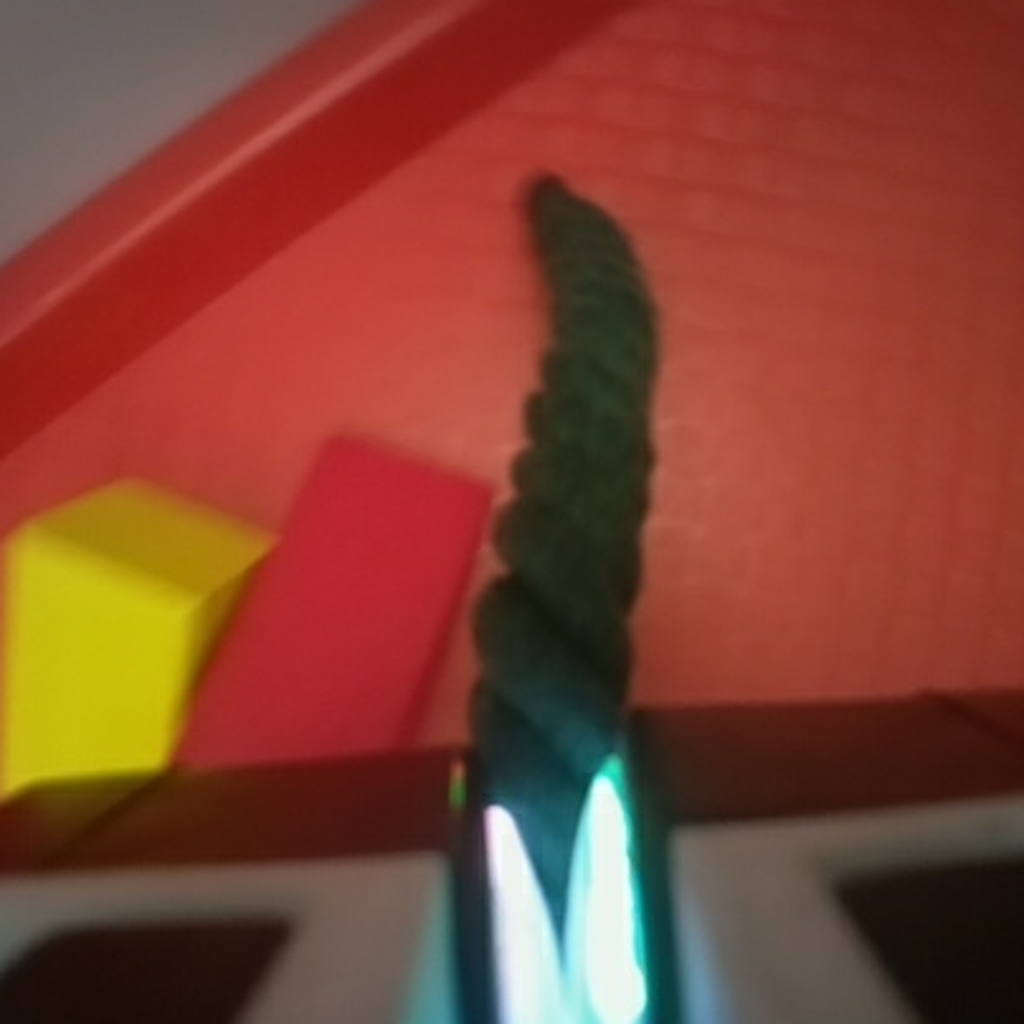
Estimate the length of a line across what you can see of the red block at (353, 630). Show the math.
Physical size ≈ 3.1 cm
Endpoints: (249, 591), (436, 662)
Size in pixels = √((436 − 249)² + (662 − 591)²) = 200 px
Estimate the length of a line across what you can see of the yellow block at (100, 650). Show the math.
Physical size ≈ 3.1 cm
Endpoints: (4, 604), (189, 693)
Size in pixels = √((189 − 4)² + (693 − 604)²) = 205 px
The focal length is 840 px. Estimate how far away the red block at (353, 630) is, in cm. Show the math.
Distance from the camera = focal length × physical size / size in pixels = 840 × 3.1 / 200 = 13.0 cm
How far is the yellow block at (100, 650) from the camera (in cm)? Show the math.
Distance from the camera = focal length × physical size / size in pixels = 840 × 3.1 / 205 = 12.7 cm
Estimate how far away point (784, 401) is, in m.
0.14
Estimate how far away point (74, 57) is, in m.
0.14
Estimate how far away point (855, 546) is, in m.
0.14
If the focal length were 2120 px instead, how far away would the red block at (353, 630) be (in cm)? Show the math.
Distance from the camera = focal length × physical size / size in pixels = 2120 × 3.1 / 200 = 32.9 cm
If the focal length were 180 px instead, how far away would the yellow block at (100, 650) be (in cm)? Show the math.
Distance from the camera = focal length × physical size / size in pixels = 180 × 3.1 / 205 = 2.7 cm
